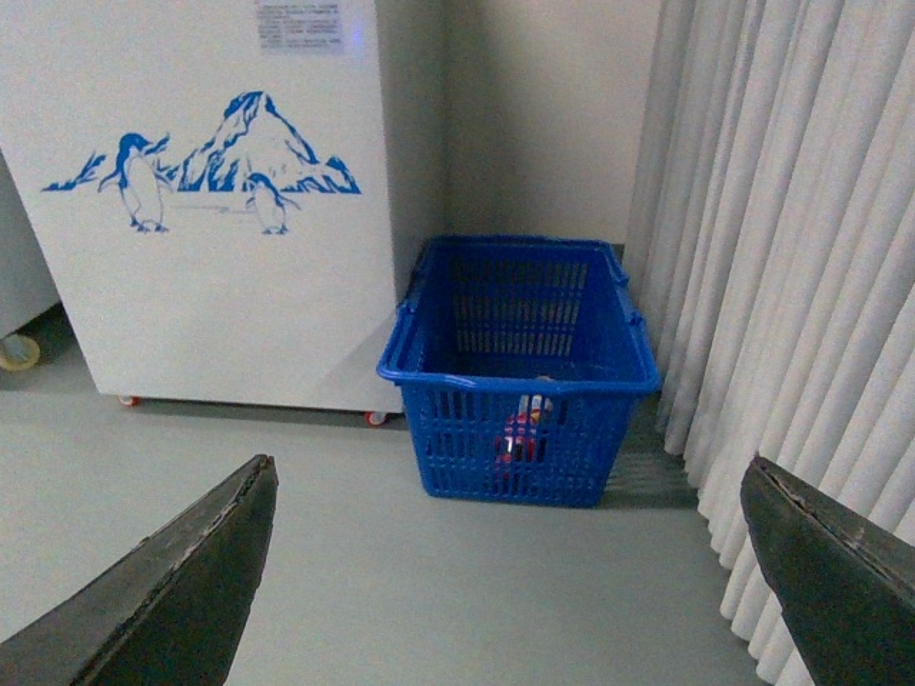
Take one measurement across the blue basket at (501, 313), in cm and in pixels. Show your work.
Actual span ~ 33.5 cm
Edges: (383, 359), (658, 379)
Span in pixels = sqrt((658 - 383)**2 + (379 - 359)**2) = 276 px
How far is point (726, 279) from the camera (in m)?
0.712
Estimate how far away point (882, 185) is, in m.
0.418
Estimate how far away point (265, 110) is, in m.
0.677
